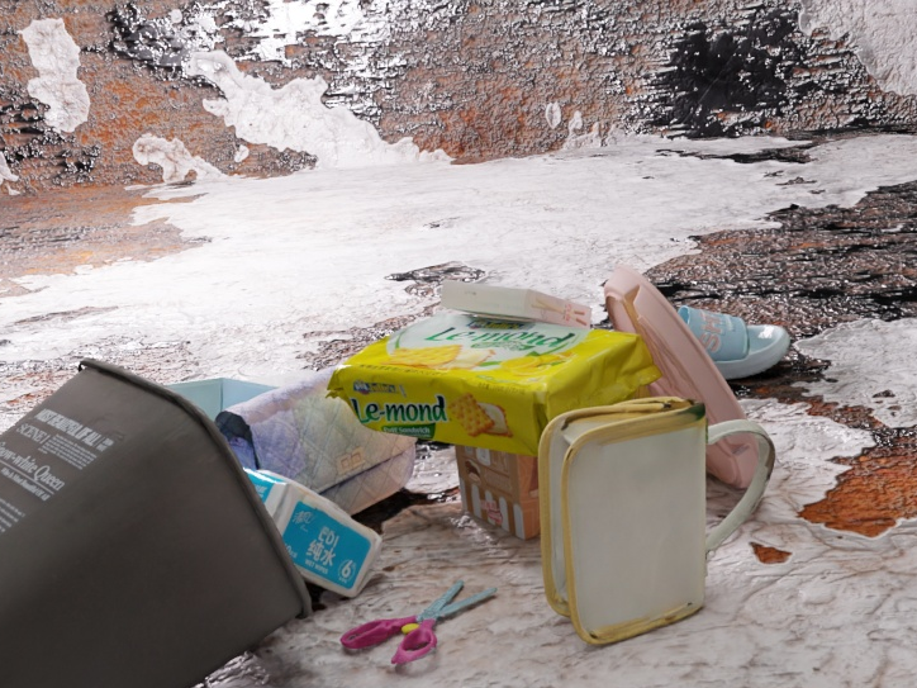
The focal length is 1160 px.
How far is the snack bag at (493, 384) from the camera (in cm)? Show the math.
Opposite edges: (338, 367), (630, 399)
Real span across the view ≈ 24.4 cm
Span in pixels = √((630 − 338)² + (399 − 367)²) = 294 px
Distance = focal length × real span / span in pixels = 1160 × 24.4 / 294 = 96.3 cm
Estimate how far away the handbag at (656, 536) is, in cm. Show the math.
Opposite edges: (645, 397), (645, 632)
Real span across the view ≈ 17.0 cm
Span in pixels = 632 − 397 = 235 px
Distance = focal length × real span / span in pixels = 1160 × 17.0 / 235 = 83.9 cm
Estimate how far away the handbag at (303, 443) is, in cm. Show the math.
Opposite edges: (257, 395), (385, 498)
Real span across the view ≈ 14.7 cm
Span in pixels = √((385 − 257)² + (498 − 395)²) = 164 px
Distance = focal length × real span / span in pixels = 1160 × 14.7 / 164 = 104.0 cm
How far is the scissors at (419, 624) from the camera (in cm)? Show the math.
Opposite edges: (349, 651), (492, 587)
Real span across the view ≈ 11.8 cm
Span in pixels = √((492 − 349)² + (651 − 587)²) = 157 px
Distance = focal length × real span / span in pixels = 1160 × 11.8 / 157 = 87.2 cm
